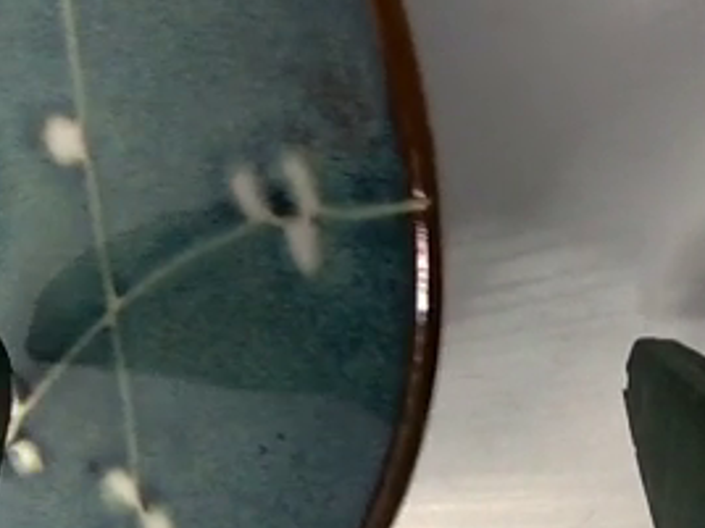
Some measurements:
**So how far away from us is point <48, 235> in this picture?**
Roughly 15.0 cm from the viewpoint.

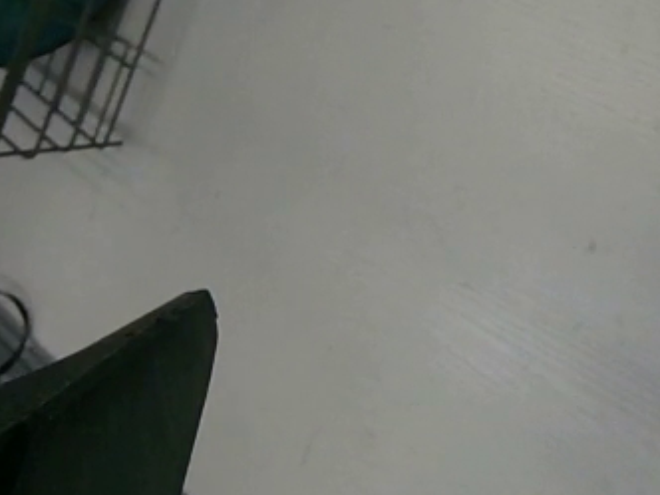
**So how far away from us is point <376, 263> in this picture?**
Roughly 44.0 cm from the viewpoint.

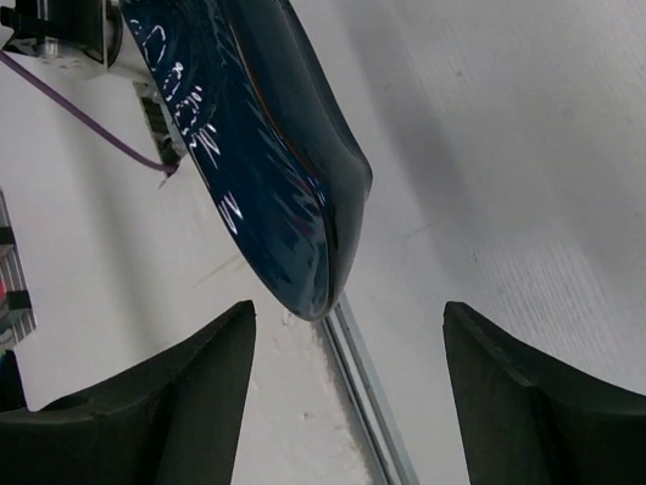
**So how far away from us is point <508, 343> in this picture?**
Roughly 10.3 cm from the viewpoint.

